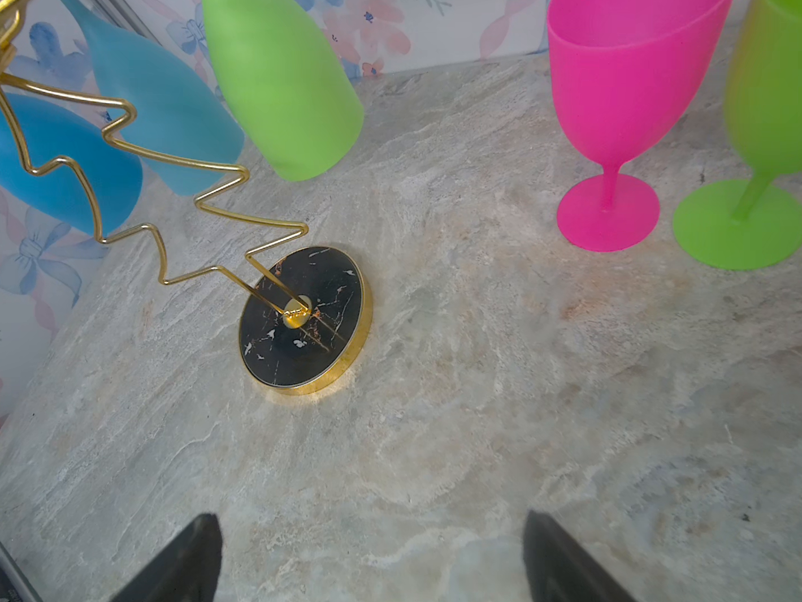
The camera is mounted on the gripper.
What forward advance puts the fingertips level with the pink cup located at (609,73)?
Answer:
About 16.1 centimeters.
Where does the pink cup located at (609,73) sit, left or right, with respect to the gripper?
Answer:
Right.
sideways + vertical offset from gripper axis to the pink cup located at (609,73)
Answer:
Right 12.4 centimeters, up 10.4 centimeters.
